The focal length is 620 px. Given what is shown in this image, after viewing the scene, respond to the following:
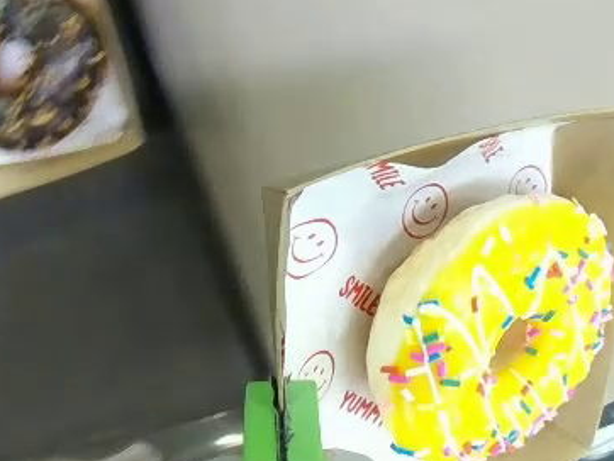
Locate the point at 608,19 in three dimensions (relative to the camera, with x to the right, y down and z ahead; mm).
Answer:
(194, -135, 348)

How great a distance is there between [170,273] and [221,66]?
123 millimetres

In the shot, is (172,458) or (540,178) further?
(172,458)

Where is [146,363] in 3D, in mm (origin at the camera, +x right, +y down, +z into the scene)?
(-101, 84, 372)

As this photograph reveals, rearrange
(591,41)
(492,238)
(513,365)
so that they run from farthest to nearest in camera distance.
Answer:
(591,41) > (513,365) > (492,238)

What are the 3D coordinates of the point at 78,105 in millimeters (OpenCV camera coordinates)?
(-111, -61, 281)

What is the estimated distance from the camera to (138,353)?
0.369 meters

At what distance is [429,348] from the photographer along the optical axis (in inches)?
6.18

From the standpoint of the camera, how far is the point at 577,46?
1.152 ft

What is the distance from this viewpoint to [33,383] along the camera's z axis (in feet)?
1.200

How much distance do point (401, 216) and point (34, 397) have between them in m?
0.313

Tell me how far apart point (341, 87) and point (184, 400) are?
221mm

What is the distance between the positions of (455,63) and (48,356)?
30.7cm

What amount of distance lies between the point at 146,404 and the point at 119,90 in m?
0.205

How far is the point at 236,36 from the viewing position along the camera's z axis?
319 mm

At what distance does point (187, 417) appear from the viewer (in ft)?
1.280

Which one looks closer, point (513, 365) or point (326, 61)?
point (513, 365)

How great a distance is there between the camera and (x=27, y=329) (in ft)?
1.158

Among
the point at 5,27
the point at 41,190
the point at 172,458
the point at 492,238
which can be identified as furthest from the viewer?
the point at 172,458

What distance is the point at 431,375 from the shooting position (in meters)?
0.160

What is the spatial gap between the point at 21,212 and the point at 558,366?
29.0 cm

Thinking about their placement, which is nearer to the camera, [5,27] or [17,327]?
[5,27]

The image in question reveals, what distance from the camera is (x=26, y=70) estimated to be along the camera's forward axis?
27.1cm
